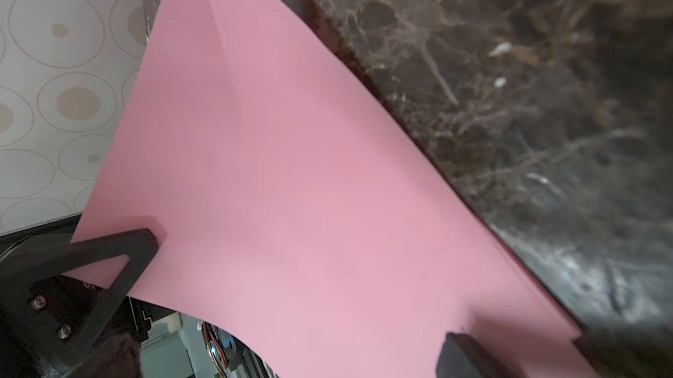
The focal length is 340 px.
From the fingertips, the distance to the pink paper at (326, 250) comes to 2 inches.
